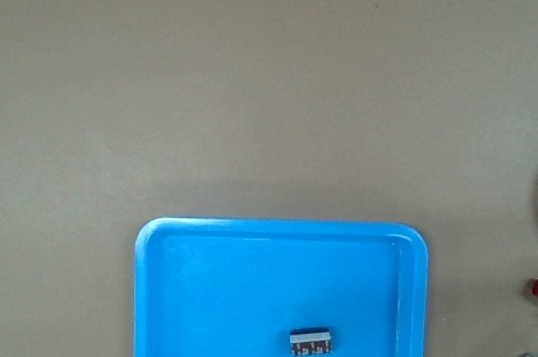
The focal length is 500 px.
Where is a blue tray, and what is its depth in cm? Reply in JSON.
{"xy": [224, 286], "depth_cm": 59.7}
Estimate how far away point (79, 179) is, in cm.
59.9
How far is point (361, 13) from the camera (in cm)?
57.5
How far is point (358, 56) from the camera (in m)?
0.577
